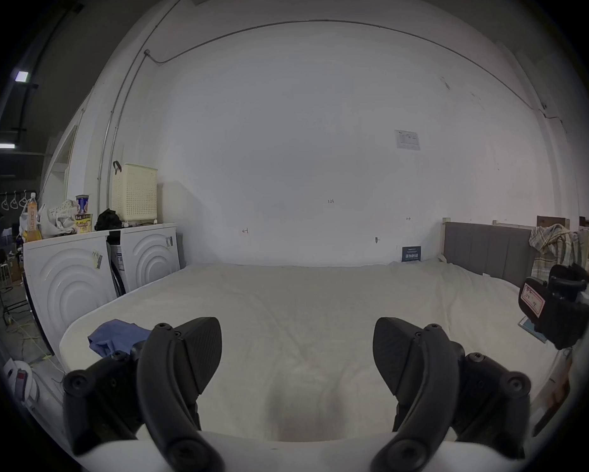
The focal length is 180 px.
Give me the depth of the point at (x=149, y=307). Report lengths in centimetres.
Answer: 55.6
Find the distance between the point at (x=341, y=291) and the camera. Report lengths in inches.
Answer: 30.9
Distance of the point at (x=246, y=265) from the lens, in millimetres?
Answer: 1242
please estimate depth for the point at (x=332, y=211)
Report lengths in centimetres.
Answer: 126.0
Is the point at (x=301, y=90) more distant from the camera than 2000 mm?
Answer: nope
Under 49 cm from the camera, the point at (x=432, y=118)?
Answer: nope
